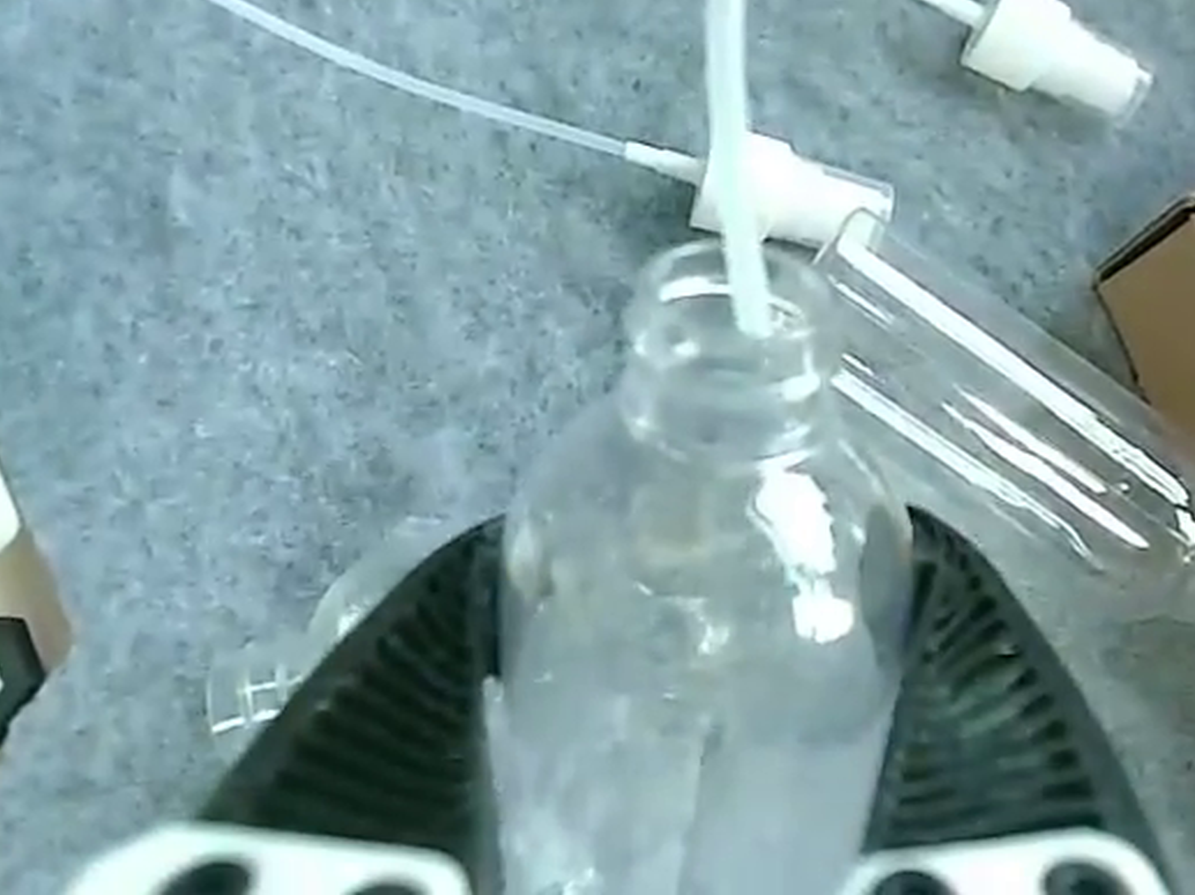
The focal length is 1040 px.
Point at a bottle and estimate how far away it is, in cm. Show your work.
Location: (978, 410)
Opposite edges: (984, 527), (1097, 369)
Size in pixels = √((1097 − 984)² + (527 − 369)²) = 194 px
Real size ≈ 4.1 cm
Distance = focal length × real size ÷ size in pixels = 1040 × 4.1 ÷ 194 = 22.0 cm
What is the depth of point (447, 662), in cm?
9.5
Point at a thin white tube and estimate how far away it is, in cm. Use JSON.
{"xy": [243, 10], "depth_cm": 23.2}
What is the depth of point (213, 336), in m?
0.208
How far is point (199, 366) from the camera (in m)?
0.206
